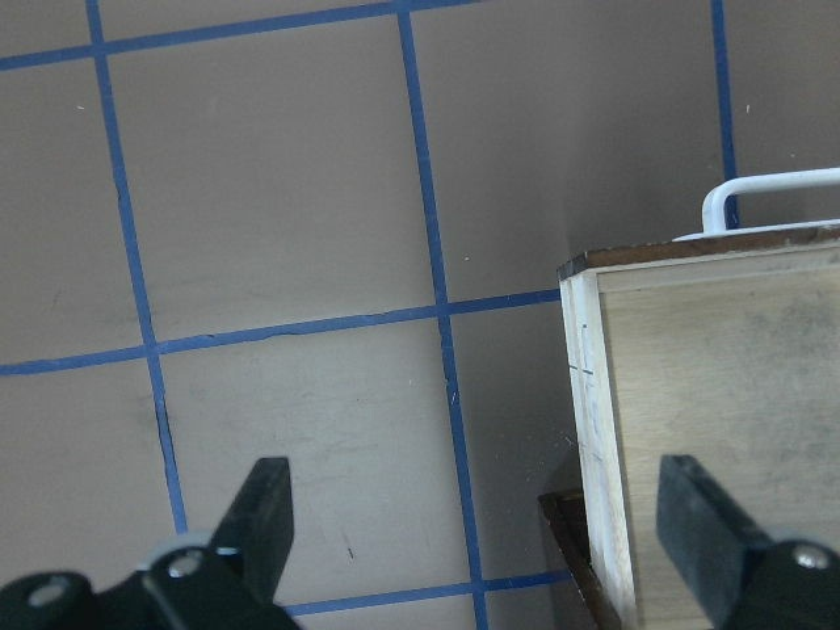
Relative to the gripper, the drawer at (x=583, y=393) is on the right.
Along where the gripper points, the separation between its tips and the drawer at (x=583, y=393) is 200 mm.
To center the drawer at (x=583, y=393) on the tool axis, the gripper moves 74 mm right and 50 mm down.
